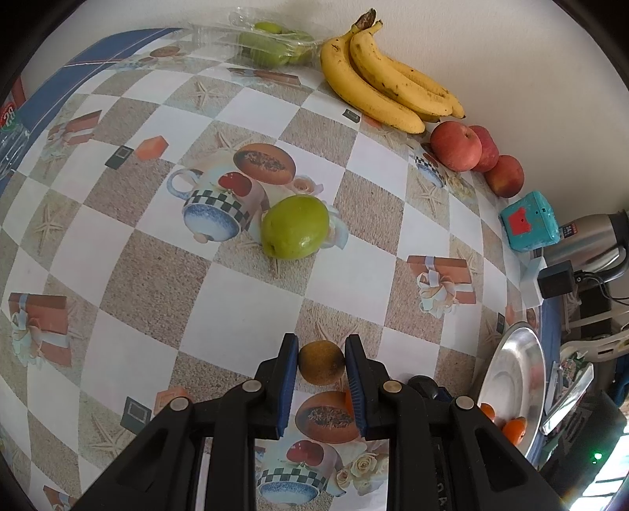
Relative to the teal box located at 518,217, the brown kiwi is on the left in the image.
The depth of the teal box located at 518,217 relative to the brown kiwi, from the camera's perspective: farther.
Moving the teal box located at 518,217 over to the green apple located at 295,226 requires a horizontal shift in the frame to the left.
toward the teal box located at 518,217, the camera-relative depth direction for the green apple: farther
Considering only the image's vertical axis, the way the brown kiwi lies from the green apple is down.
Toward the teal box located at 518,217, the brown kiwi must move in the image in this vertical direction: up.
